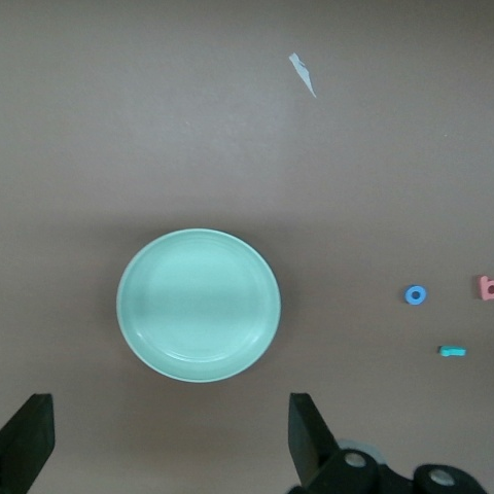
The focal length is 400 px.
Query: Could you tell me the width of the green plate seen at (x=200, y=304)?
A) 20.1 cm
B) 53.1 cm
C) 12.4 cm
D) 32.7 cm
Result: A
